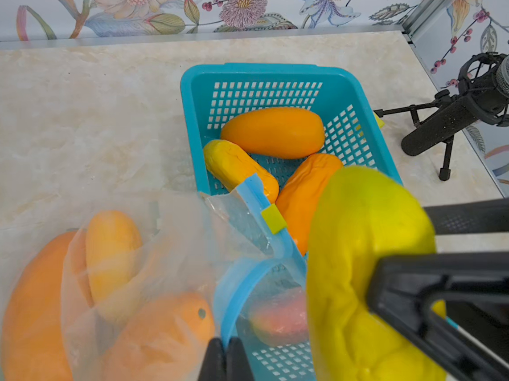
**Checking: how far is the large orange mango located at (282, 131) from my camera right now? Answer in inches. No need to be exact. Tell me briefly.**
The z-distance from the camera to the large orange mango located at (282, 131) is 16 inches.

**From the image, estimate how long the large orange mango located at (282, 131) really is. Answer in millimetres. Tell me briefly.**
The estimate for the length of the large orange mango located at (282, 131) is 144 millimetres.

